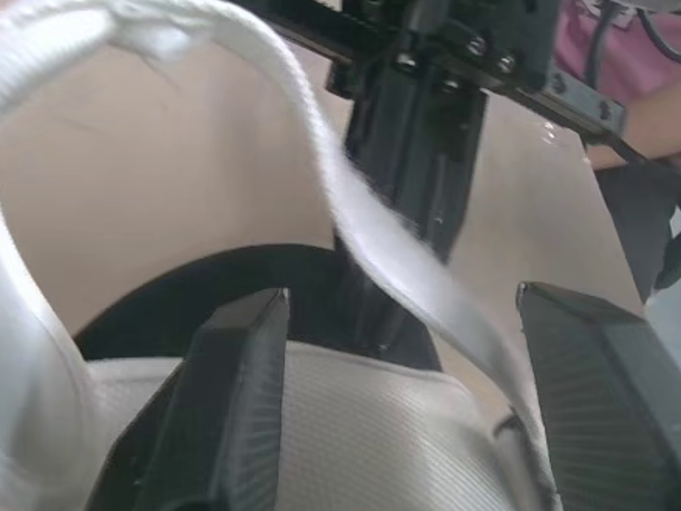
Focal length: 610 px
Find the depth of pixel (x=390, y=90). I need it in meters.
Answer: 0.156 m
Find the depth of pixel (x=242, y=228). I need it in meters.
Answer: 0.200 m
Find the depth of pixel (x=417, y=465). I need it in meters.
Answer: 0.109 m
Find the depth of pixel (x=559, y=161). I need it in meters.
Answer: 0.300 m
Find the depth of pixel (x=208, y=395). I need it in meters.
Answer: 0.067 m
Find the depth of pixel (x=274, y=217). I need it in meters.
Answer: 0.208 m
